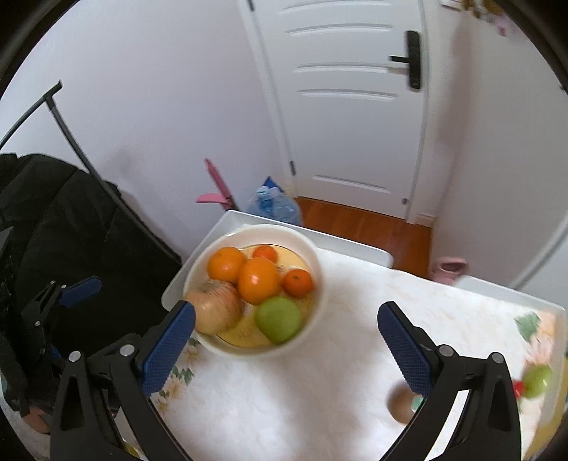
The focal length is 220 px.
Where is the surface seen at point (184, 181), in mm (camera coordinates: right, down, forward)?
(-385, -230, 752)

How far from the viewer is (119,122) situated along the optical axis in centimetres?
43.7

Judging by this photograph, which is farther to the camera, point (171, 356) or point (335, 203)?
point (335, 203)

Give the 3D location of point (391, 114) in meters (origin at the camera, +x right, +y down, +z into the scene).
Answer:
(0.485, -0.577, 0.779)

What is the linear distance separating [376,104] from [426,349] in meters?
1.041

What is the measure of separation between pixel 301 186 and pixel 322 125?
507mm

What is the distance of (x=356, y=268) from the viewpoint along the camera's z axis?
0.288 m

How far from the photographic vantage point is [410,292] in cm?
24.8

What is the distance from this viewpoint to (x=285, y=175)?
1394 mm

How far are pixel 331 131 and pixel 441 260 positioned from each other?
828 millimetres

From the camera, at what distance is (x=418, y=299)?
0.239 meters

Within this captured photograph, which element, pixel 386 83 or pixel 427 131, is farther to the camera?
pixel 427 131

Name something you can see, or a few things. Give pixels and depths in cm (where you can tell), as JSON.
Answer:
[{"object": "blue water jug", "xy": [273, 205]}, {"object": "small green fruit", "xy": [537, 381]}, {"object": "cream bowl", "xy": [269, 228], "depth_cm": 32.6}, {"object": "green apple", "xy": [278, 319], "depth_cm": 21.9}]

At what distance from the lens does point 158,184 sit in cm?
65.0

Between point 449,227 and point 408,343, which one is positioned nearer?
point 408,343

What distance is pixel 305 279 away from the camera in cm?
26.3

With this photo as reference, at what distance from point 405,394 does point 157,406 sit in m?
0.321

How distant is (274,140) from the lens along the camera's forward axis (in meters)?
1.189
